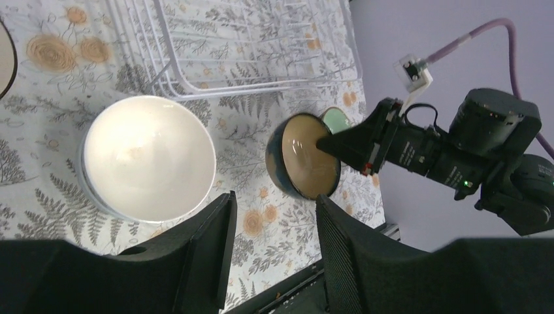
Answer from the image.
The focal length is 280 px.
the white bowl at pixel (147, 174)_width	11.8 centimetres
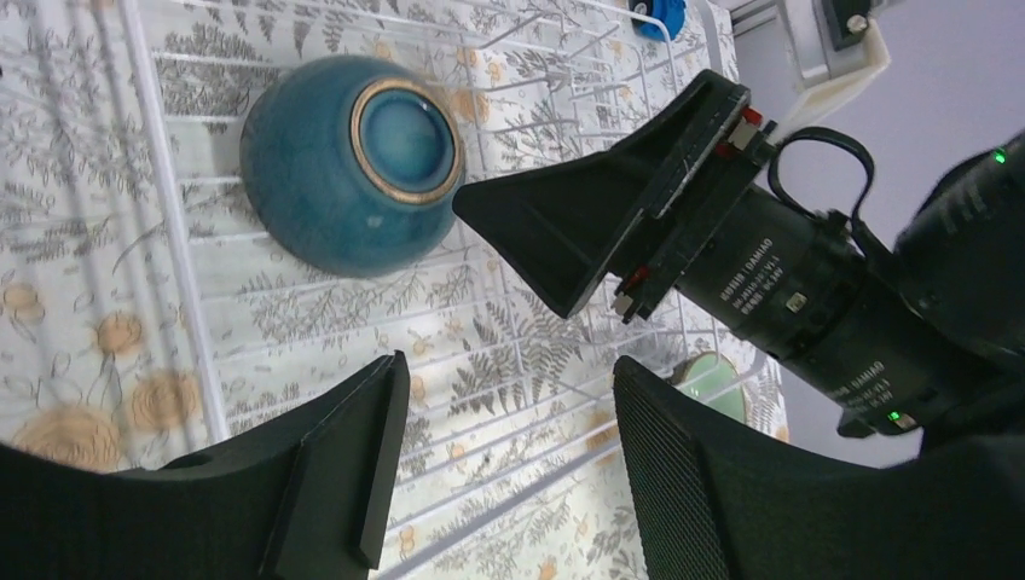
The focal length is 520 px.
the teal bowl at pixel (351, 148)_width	10.9 centimetres
